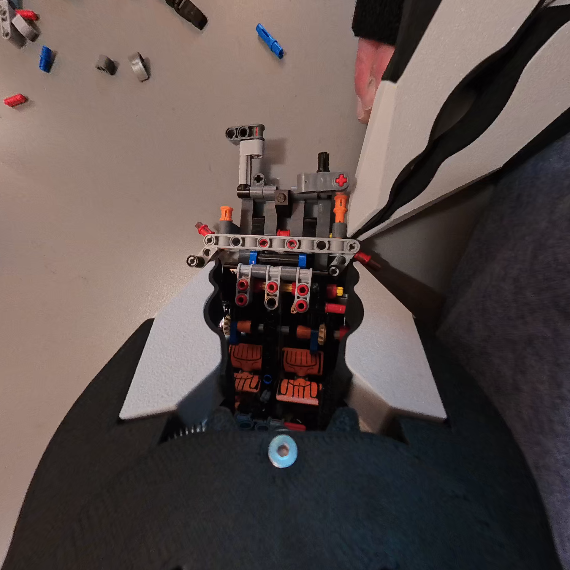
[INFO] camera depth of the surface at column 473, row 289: 11.4 cm.
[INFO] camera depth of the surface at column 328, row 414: 12.2 cm.
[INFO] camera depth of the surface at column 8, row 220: 18.6 cm.
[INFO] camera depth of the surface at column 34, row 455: 18.5 cm.
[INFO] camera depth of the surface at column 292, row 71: 15.7 cm.
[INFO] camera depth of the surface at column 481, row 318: 10.4 cm.
